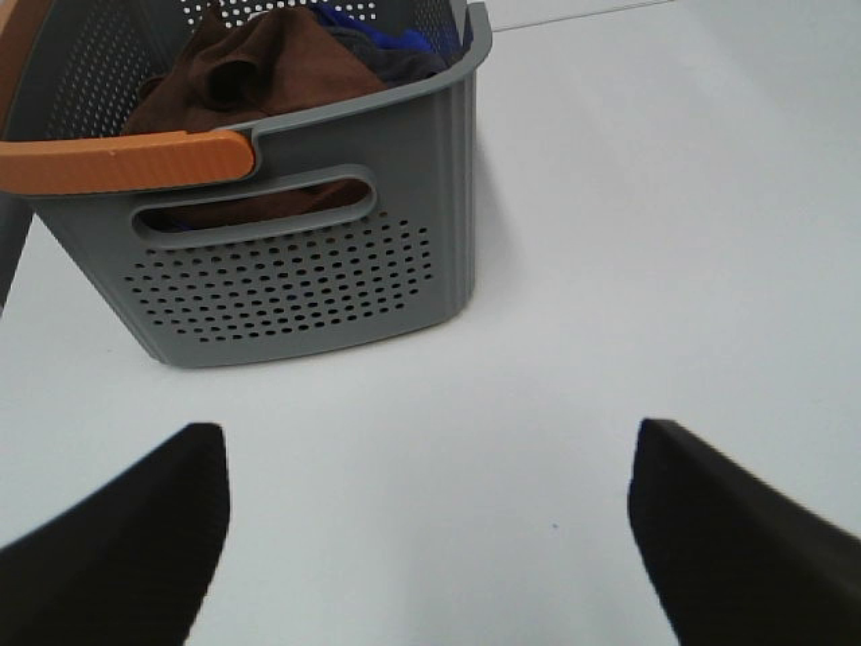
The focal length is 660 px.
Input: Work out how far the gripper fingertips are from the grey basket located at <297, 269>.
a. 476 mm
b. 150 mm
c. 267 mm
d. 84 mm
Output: c
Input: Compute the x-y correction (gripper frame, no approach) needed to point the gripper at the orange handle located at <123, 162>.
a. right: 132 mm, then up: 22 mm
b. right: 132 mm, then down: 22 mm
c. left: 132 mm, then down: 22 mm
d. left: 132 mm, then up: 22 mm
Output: d
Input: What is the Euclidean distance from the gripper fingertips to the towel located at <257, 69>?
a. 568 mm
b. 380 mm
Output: b
